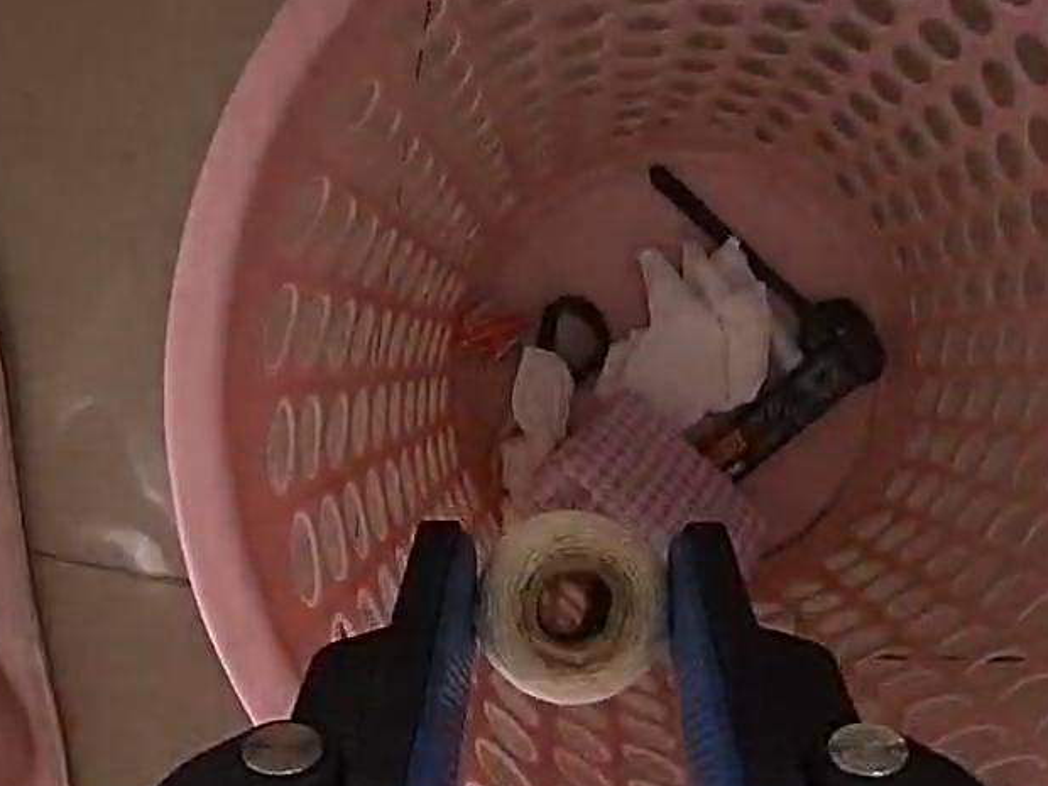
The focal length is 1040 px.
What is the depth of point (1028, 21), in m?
0.23
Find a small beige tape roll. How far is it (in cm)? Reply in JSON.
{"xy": [573, 585], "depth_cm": 11.8}
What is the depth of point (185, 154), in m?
0.37
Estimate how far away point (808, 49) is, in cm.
29.3
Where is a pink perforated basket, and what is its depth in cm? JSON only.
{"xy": [969, 81], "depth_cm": 26.7}
